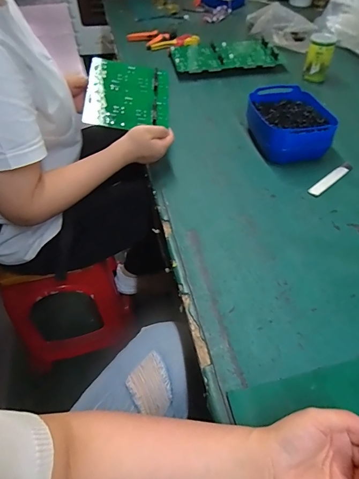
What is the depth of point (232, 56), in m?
1.061
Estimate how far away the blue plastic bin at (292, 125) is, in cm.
76.2
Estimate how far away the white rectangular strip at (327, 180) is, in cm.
68.7
